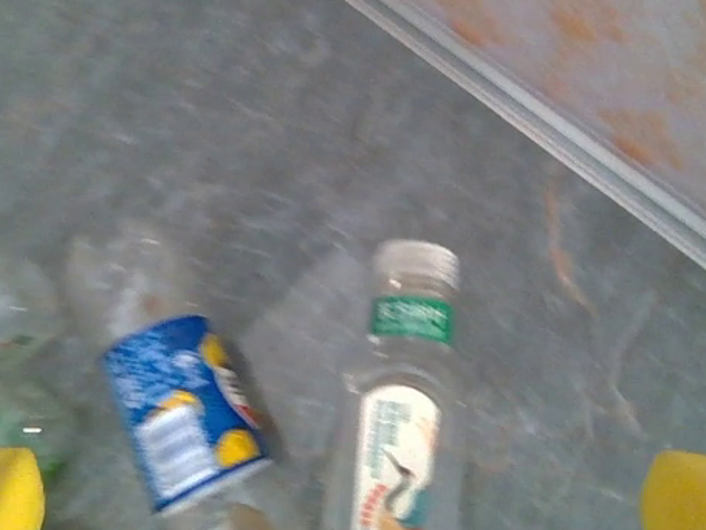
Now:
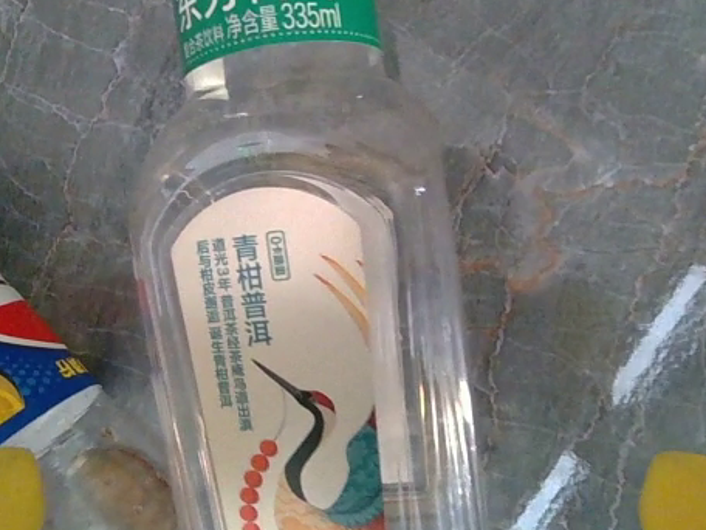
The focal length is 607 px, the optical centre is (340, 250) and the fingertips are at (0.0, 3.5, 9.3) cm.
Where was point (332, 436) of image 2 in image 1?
[410, 489]
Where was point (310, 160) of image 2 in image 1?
[427, 381]
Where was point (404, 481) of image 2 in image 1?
[434, 515]
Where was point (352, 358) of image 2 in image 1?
[425, 460]
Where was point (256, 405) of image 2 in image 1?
[381, 469]
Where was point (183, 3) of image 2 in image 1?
[383, 309]
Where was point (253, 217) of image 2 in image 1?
[400, 396]
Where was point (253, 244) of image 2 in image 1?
[397, 406]
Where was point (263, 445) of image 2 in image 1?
[379, 486]
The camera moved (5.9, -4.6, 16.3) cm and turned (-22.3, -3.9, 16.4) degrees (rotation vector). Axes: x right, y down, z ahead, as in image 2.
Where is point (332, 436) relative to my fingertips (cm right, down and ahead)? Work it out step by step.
In image 1: (410, 489)
Lens distortion: small
Without the rotation = (410, 489) rotated by (22.3, 3.9, -16.4) degrees = (475, 213)
Shift in y = 213 - 436 = -223 px
Pixels from centre = 213 - 250 = -37 px
Depth = (focal length * move down - pixels from centre * move ahead) / shift = (607 * (-4.6) - (-37) * 16.3) / (-223) = (-2792.2 - (-603.1)) / (-223) = -2189.1 / (-223) = 9.8 cm
Right of the camera = (x - centre x) * depth / focal length = (332 - 340) * 9.8 / 607 = -0.1 cm
Down from the camera = (y - centre y) * depth / focal length = (436 - 250) * 9.8 / 607 = 3.0 cm
Offset = (right, down, depth) - fingertips = (-0.1, 3.0, 9.8) - (0.0, 3.5, 9.3) = (-0.1, -0.5, 0.5) cm
Would closing now pinch that exact spot? maybe
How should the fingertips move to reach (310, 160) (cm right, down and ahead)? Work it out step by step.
In image 1: (427, 381)
Lens distortion: small
Without the rotation = (427, 381) rotated by (22.3, 3.9, -16.4) degrees = (470, 108)
Shift in x = 470 - 310 = 160 px
Pixels from centre = 470 - 340 = 130 px
Depth = (focal length * move right - pixels from centre * move ahead) / shift = (607 * 5.9 - 130 * 16.3) / 160 = (3581.3 - 2119) / 160 = 1462.3 / 160 = 9.1 cm
Right of the camera = (x - centre x) * depth / focal length = (310 - 340) * 9.1 / 607 = -0.4 cm
Down from the camera = (y - centre y) * depth / focal length = (160 - 250) * 9.1 / 607 = -1.3 cm
Offset = (right, down, depth) - fingertips = (-0.4, -1.3, 9.1) - (0.0, 3.5, 9.3) = (-0.4, -4.8, -0.2) cm
Would closing now pinch that exact spot? no
